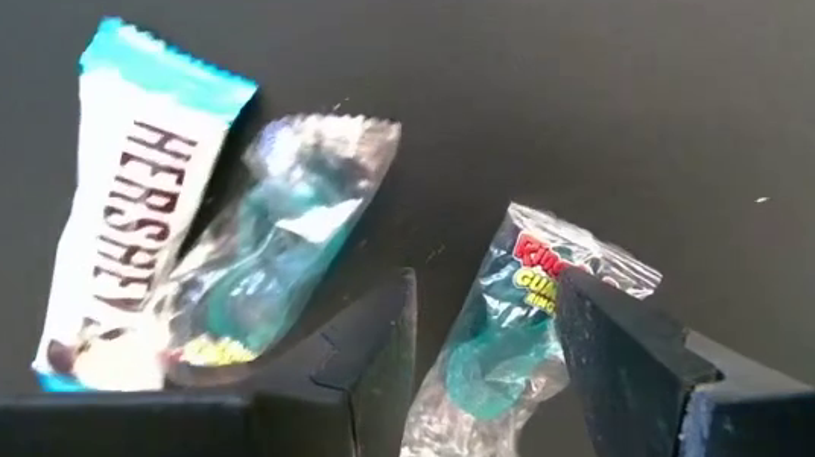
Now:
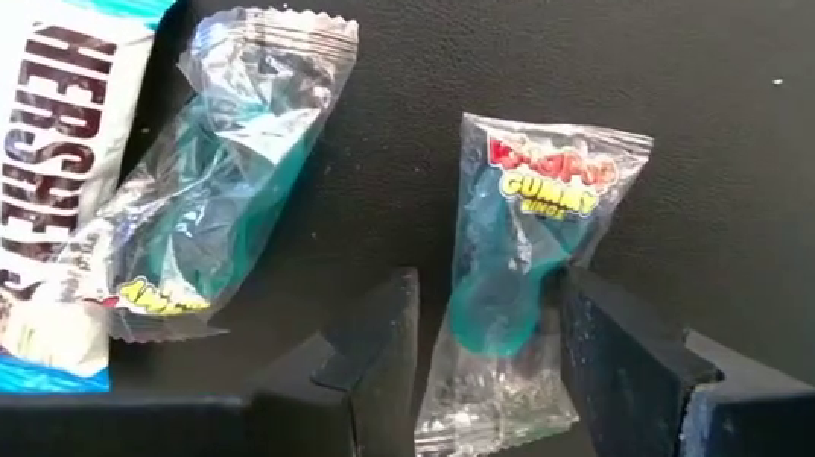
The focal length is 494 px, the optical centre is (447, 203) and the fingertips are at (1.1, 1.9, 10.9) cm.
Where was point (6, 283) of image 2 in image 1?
[88, 328]
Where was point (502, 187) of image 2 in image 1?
[515, 278]
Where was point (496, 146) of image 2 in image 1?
[523, 244]
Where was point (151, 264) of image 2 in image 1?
[210, 322]
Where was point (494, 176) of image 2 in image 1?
[513, 267]
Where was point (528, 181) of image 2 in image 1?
[537, 279]
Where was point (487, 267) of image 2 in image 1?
[491, 337]
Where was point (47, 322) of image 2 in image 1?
[118, 360]
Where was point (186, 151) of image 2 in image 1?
[245, 227]
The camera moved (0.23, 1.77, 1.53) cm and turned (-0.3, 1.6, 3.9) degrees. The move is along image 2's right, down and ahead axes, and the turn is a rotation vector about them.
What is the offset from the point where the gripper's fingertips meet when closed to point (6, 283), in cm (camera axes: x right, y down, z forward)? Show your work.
Same point in image 1: (88, 328)
Lens distortion: small
Corrected for the turn = (88, 328) rotated by (0.3, -1.6, -3.9) degrees = (77, 353)
Shift in x = 77 - 6 = 71 px
Pixels from centre = 77 - 447 = -370 px
Depth = (focal length × move right - pixels from centre × move ahead) / shift = (494 × 0.23 - (-370) × 1.53) / 71 = (113.62 - (-566.1)) / 71 = 679.72 / 71 = 9.6 cm
Right of the camera ≈ -8.7 cm
Down from the camera ≈ 1.6 cm
From the fingertips = (right, down, depth) - fingertips = (-8.7, 1.6, 9.6) - (1.1, 1.9, 10.9) = (-9.8, -0.3, -1.3) cm
If I closed now, would that point be between the fingertips? no
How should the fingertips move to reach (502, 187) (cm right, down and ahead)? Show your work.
Same point in image 1: (515, 278)
Lens distortion: small
Corrected for the turn = (515, 278) rotated by (0.3, -1.6, -3.9) degrees = (506, 271)
Shift in y = 271 - 187 = 84 px
Pixels from centre = 271 - 203 = 68 px
Depth = (focal length × move down - pixels from centre × move ahead) / shift = (494 × 1.77 - 68 × 1.53) / 84 = (874.38 - 104.04) / 84 = 770.34 / 84 = 9.2 cm
Right of the camera = (x - centre x) × depth / focal length = (502 - 447) × 9.2 / 494 = 1.0 cm
Down from the camera = (y - centre y) × depth / focal length = (187 - 203) × 9.2 / 494 = -0.3 cm
From the fingertips = (right, down, depth) - fingertips = (1.0, -0.3, 9.2) - (1.1, 1.9, 10.9) = (-0.1, -2.2, -1.7) cm
If I closed now, would that point be between the fingertips? no
